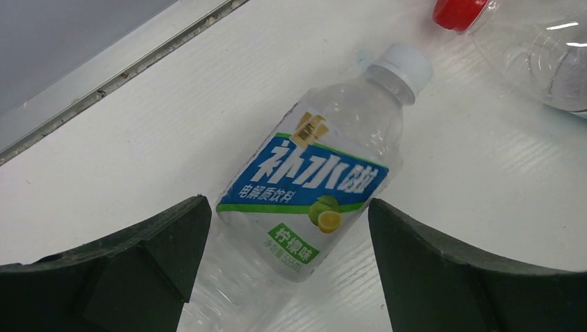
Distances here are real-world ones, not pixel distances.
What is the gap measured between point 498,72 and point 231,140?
19.1 cm

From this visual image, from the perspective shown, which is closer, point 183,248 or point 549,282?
point 549,282

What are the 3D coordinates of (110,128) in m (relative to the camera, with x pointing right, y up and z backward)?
(-0.130, 0.029, -0.208)

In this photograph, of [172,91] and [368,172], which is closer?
[368,172]

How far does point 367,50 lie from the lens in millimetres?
205

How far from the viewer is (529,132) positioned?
8.17 inches

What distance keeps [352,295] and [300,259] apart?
88 mm

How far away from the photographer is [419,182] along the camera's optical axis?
0.209 m

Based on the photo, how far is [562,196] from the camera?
21.0 centimetres

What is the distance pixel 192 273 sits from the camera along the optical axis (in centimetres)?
12.7

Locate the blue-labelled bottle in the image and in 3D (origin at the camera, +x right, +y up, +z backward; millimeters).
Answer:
[314,183], at (8, -7, -144)

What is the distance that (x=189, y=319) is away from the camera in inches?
8.42

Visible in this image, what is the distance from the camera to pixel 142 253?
87 mm

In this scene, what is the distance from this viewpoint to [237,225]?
14.8 centimetres

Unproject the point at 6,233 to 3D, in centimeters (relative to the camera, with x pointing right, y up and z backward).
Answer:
(-20.6, -4.5, -21.0)

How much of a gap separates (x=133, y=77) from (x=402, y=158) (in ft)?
0.639

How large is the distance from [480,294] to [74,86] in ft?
0.852

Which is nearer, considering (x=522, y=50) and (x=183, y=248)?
(x=183, y=248)

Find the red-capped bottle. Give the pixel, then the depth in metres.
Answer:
[534,48], 0.205 metres
